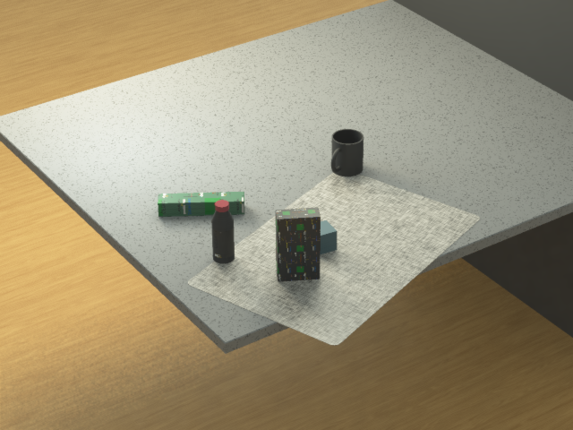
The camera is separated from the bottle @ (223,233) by 3.33 m.
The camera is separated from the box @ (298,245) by 3.27 m.
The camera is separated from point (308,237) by 3.26 m.
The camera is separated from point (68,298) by 4.49 m.
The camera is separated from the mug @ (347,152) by 3.65 m.
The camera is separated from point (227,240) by 3.34 m.
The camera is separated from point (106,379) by 4.17 m.
